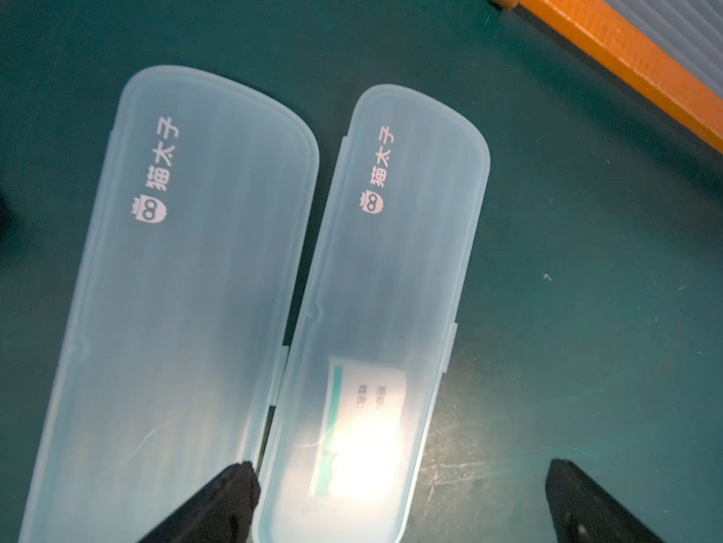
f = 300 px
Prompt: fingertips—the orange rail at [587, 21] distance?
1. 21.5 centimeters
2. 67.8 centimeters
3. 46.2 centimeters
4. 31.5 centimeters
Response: 1. 21.5 centimeters

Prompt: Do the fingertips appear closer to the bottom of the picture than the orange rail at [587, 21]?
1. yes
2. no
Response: 1. yes

